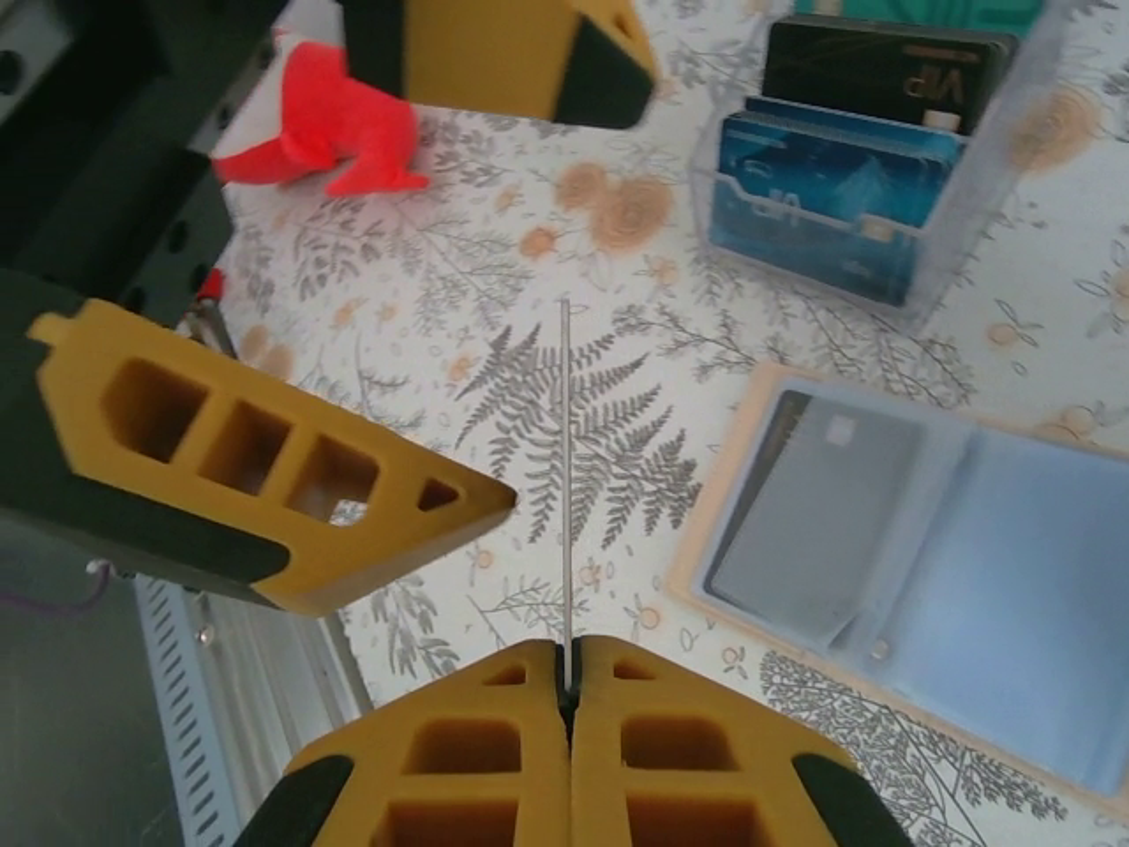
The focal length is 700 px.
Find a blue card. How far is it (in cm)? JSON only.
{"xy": [829, 194], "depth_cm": 26.4}
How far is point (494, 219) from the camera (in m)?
0.41
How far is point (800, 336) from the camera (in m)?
0.29
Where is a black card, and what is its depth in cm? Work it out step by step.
Pixel: (882, 80)
Edge pixels: (768, 54), (997, 86)
Size in the image = √((997 − 768)² + (86 − 54)²) = 231 px
Actual size ≈ 8.6 cm
Distance from the camera = focal length × actual size ÷ size in the image = 700 × 8.6 ÷ 231 = 26.1 cm
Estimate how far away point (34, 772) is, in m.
0.45
